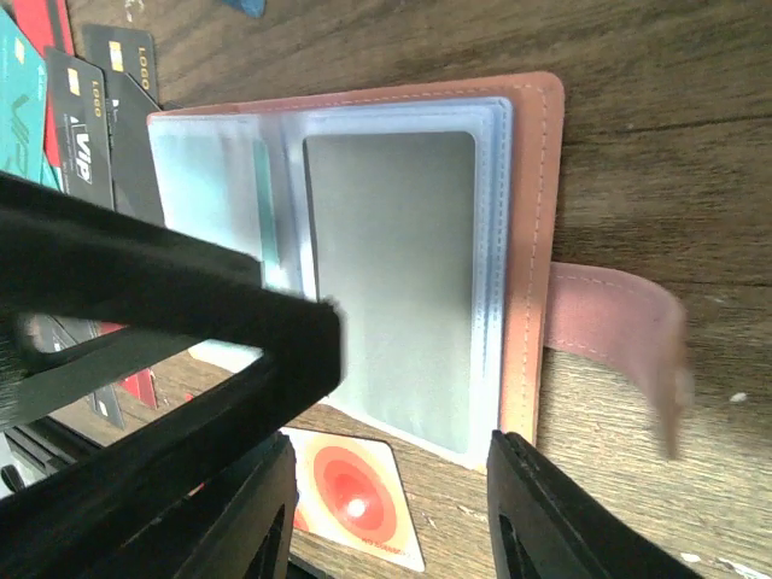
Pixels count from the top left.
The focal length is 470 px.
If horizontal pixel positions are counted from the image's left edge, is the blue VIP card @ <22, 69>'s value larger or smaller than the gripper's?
smaller
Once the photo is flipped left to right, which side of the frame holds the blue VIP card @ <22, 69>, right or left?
right
